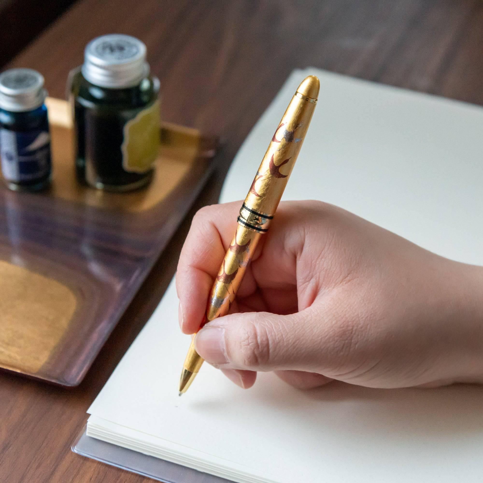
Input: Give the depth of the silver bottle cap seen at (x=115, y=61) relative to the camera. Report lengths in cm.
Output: around 42.2 cm
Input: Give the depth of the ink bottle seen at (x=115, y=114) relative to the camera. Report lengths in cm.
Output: around 42.9 cm
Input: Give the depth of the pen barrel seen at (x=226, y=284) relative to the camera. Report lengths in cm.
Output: around 35.6 cm
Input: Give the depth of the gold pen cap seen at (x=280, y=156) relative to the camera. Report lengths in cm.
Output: around 33.4 cm
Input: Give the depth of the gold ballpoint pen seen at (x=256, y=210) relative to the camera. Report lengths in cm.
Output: around 34.3 cm
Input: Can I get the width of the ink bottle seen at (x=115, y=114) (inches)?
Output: around 1.6 in
